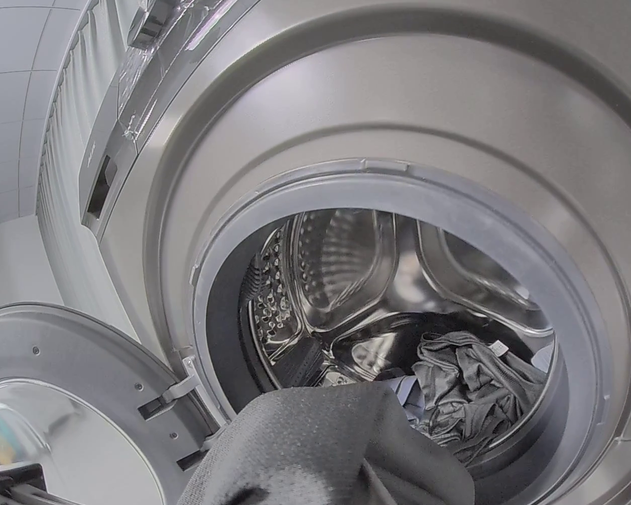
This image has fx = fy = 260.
is the point at 203,264 nearer to camera compared to the point at 351,147
Answer in JSON.

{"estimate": false}

Which object, the point at 86,161 or the point at 95,385, has more distance to the camera? Answer in JSON.

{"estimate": "point at 86,161"}

what is distance of the point at 173,479 to the camera
Measure in cm. Answer in JSON.

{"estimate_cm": 21.1}

From the camera's viewpoint, is the point at 197,418 closer in than the point at 198,299? Answer in JSON.

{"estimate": false}

